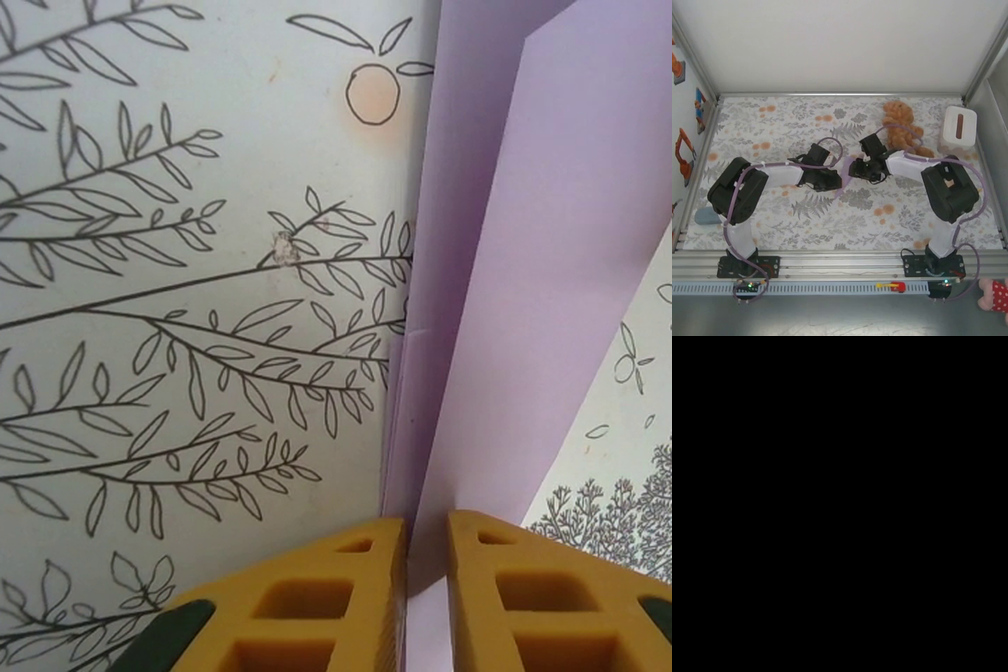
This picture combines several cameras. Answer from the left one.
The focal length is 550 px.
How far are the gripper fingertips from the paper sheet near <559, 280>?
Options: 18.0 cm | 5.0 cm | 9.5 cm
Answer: 5.0 cm
